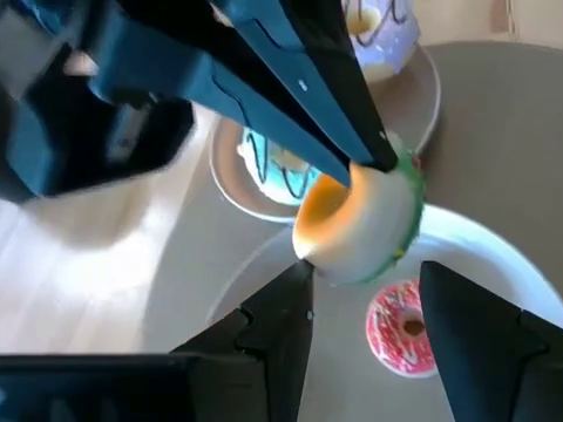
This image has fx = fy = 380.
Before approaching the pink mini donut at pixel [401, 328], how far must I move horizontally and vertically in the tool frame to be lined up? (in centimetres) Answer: right: 2 / down: 7
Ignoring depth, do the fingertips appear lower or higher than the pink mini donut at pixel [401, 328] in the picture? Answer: higher
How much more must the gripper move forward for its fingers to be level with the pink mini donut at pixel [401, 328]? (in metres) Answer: 0.07
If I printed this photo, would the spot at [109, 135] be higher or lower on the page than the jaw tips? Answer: higher
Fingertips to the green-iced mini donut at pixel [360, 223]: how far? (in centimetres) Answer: 2
